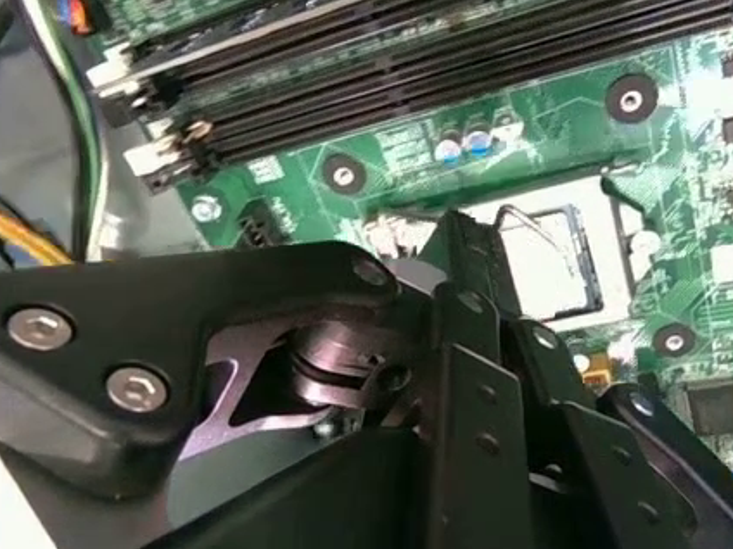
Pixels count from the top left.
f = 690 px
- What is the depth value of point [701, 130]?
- 16.0 cm
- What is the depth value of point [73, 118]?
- 18.9 cm
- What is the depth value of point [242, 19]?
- 15.3 cm
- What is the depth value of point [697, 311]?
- 18.8 cm
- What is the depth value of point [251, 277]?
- 9.9 cm
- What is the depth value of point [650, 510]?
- 8.2 cm
